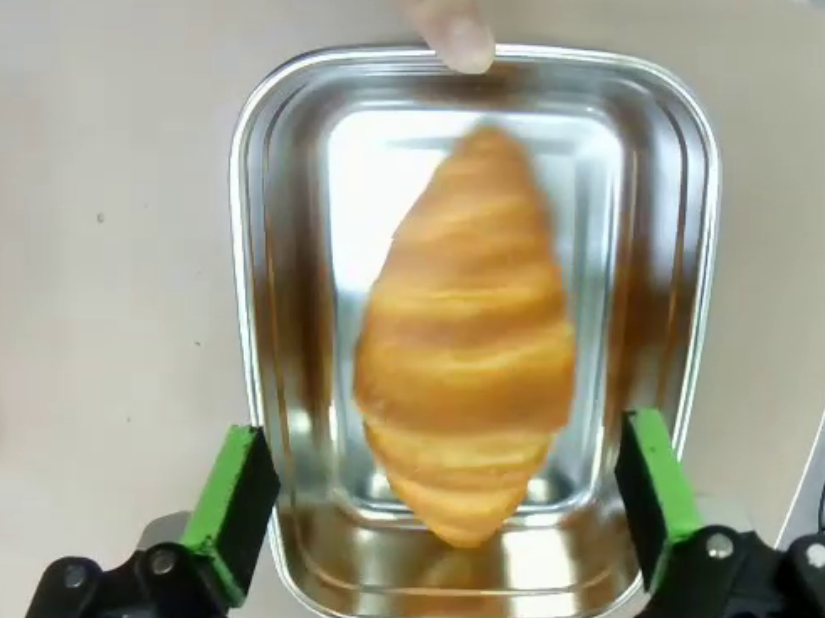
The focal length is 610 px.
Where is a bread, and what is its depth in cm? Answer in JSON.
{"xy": [466, 351], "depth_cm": 16.7}
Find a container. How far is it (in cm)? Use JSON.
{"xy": [262, 393], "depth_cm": 16.9}
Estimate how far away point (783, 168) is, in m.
0.195
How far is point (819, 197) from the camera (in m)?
0.197
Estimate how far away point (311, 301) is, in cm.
20.6
